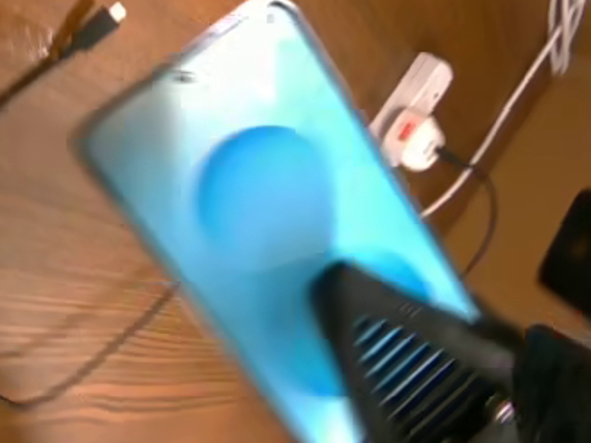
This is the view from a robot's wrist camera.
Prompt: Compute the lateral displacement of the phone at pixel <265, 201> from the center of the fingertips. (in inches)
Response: right: 0.3 inches

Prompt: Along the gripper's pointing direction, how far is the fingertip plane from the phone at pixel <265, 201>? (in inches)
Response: ~2.8 inches

